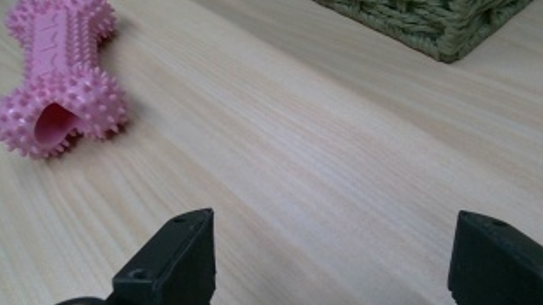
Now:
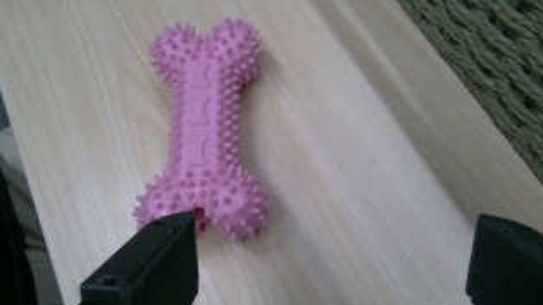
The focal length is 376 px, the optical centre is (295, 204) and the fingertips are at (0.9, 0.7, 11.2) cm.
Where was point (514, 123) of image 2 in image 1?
out of view
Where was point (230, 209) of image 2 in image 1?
[85, 100]
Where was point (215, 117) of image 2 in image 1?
[62, 40]
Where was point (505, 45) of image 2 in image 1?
out of view
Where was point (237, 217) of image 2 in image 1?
[95, 106]
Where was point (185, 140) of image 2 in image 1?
[35, 61]
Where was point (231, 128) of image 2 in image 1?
[81, 46]
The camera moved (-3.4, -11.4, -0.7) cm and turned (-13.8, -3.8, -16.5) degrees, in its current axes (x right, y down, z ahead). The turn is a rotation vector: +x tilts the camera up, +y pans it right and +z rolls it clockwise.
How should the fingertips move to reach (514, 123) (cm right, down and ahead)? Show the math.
Same point in image 1: out of view, so can't triangulate
Depth ≈ 17.5 cm
Right of the camera = (x - centre x) · depth / focal length = (514 - 295) · 17.5 / 376 = 10.2 cm
Down from the camera = (y - centre y) · depth / focal length = (123 - 204) · 17.5 / 376 = -3.8 cm
Offset = (right, down, depth) - fingertips = (10.2, -3.8, 17.5) - (0.9, 0.7, 11.2) = (9.3, -4.5, 6.3) cm
Is that point where the fingertips would close? no
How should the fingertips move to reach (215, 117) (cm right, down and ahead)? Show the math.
Same point in image 1: (62, 40)
Lens distortion: small
Without the rotation = (62, 40) rotated by (13.8, 3.8, 16.5) degrees = (135, -142)
Disparity in y = -142 - 117 = -259 px
Pixels from centre = -142 - 204 = -346 px
Depth = (focal length · move down - pixels from centre · move ahead) / disparity = (376 · (-11.4) - (-346) · (-0.7)) / (-259) = (-4286.4 - 242.2) / (-259) = -4528.6 / (-259) = 17.5 cm
Right of the camera = (x - centre x) · depth / focal length = (215 - 295) · 17.5 / 376 = -3.7 cm
Down from the camera = (y - centre y) · depth / focal length = (117 - 204) · 17.5 / 376 = -4.0 cm
Offset = (right, down, depth) - fingertips = (-3.7, -4.0, 17.5) - (0.9, 0.7, 11.2) = (-4.6, -4.7, 6.3) cm
Is that point where the fingertips would close? no
